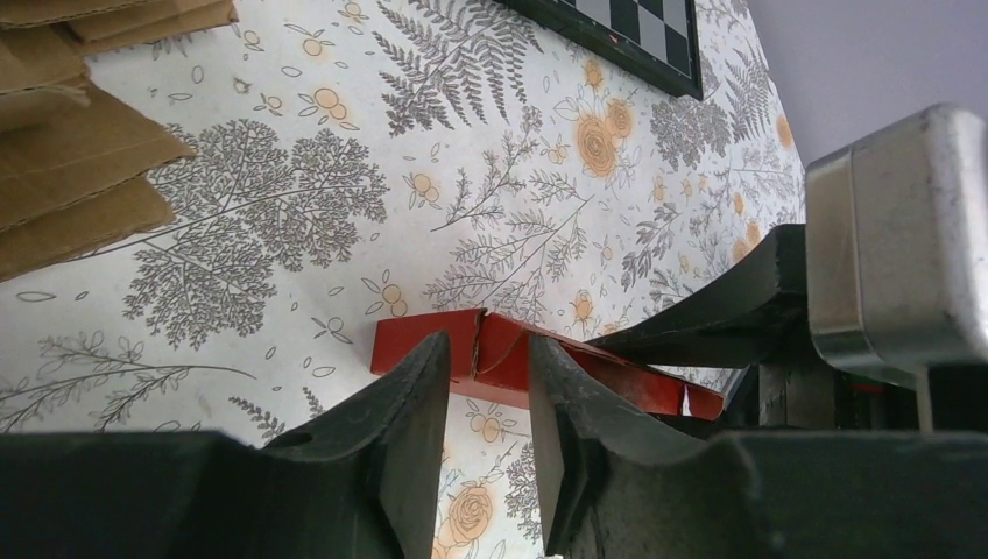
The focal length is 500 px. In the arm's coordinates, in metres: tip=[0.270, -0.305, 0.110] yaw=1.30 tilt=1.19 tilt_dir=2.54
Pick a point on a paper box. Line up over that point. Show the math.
Paper box: at (488, 337)
Spot straight below the gripper: (489, 347)
Offset right in the picture ≈ 0.014 m
Offset up in the picture ≈ 0.006 m
Picture right, in the arm's axes = (cos(yaw), sin(yaw)) = (cos(1.30), sin(1.30)) = (0.267, 0.964)
Picture up, in the arm's axes = (-sin(yaw), cos(yaw)) = (-0.964, 0.267)
Move = offset right * picture right + offset up * picture up = 0.014 * (0.267, 0.964) + 0.006 * (-0.964, 0.267) = (-0.002, 0.015) m
New position = tip + move = (0.270, -0.305) + (-0.002, 0.015) = (0.268, -0.290) m
Length of the move = sqrt((-0.002)^2 + 0.015^2) = 0.015 m
Already lined up (within 0.02 m)? 0.015 < 0.02, so yes
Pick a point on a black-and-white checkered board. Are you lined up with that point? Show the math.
Black-and-white checkered board: at (660, 26)
Spot straight below the gripper: (489, 347)
Offset right in the picture ≈ 0.225 m
Offset up in the picture ≈ 0.269 m
Picture right, in the arm's axes = (cos(yaw), sin(yaw)) = (cos(1.30), sin(1.30)) = (0.267, 0.964)
Picture up, in the arm's axes = (-sin(yaw), cos(yaw)) = (-0.964, 0.267)
Move = offset right * picture right + offset up * picture up = 0.225 * (0.267, 0.964) + 0.269 * (-0.964, 0.267) = (-0.199, 0.289) m
New position = tip + move = (0.270, -0.305) + (-0.199, 0.289) = (0.071, -0.016) m
Length of the move = sqrt((-0.199)^2 + 0.289^2) = 0.351 m
Lined up (within 0.02 m)? 0.351 >= 0.02, so no
